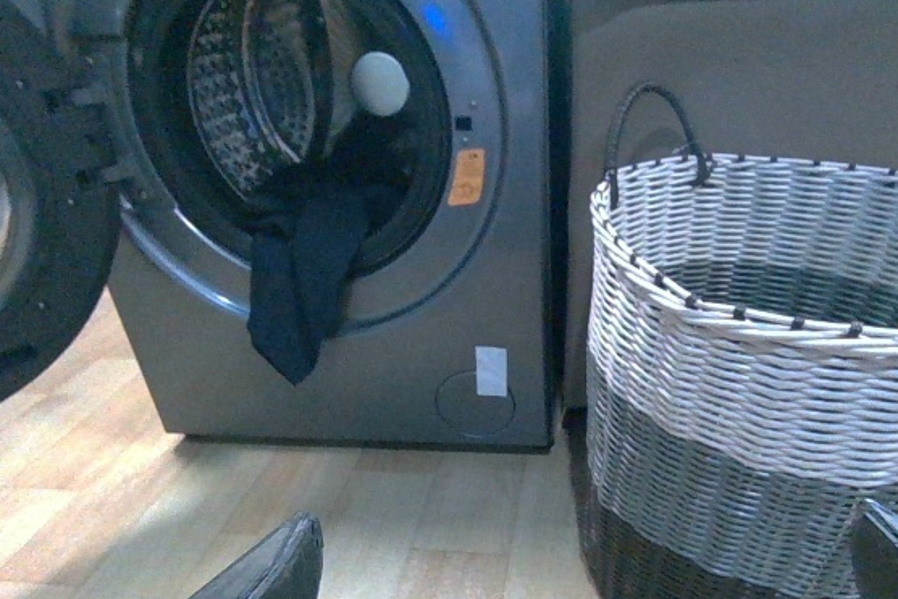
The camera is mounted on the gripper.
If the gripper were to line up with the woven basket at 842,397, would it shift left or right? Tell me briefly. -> I'd say right.
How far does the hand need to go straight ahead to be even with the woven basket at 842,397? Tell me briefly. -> Something like 30.1cm.
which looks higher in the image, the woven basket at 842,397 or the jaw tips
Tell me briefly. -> In the image, the woven basket at 842,397 appears higher than the jaw tips.
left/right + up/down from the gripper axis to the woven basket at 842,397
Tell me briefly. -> Shift 21.5cm right and 16.4cm down.
